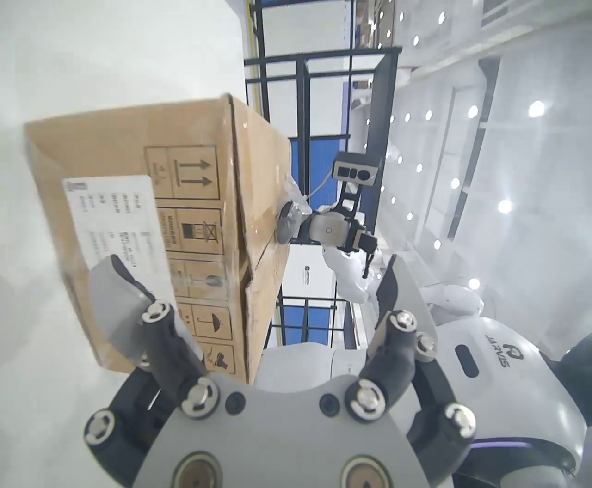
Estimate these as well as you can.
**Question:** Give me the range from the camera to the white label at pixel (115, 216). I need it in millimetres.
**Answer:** About 154 mm.

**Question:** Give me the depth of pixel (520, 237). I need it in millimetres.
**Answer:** It's 3609 mm away.

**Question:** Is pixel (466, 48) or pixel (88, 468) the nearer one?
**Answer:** Pixel (88, 468), I think.

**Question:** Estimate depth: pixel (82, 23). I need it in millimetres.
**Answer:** I'd say 171 mm.

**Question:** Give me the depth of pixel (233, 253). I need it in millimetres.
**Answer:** The camera is 153 mm from pixel (233, 253).

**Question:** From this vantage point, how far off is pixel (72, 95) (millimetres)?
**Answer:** Looks like 175 mm.

